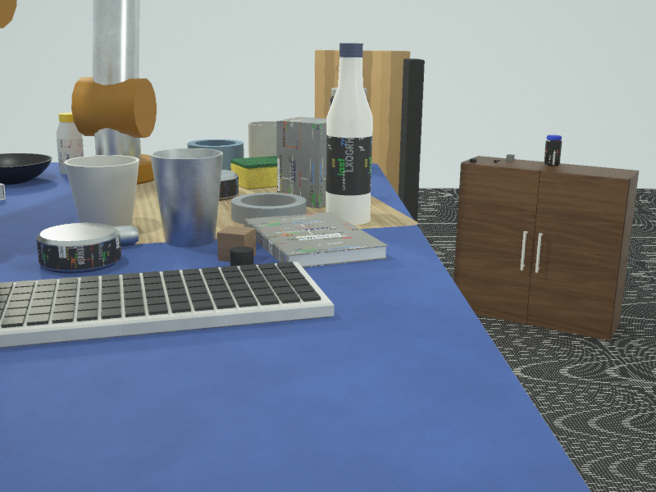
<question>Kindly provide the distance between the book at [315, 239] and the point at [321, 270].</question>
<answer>0.067 metres</answer>
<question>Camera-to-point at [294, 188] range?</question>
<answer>1.085 metres</answer>
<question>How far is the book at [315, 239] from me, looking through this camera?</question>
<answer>0.849 metres</answer>
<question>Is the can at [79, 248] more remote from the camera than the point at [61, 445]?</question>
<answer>yes</answer>
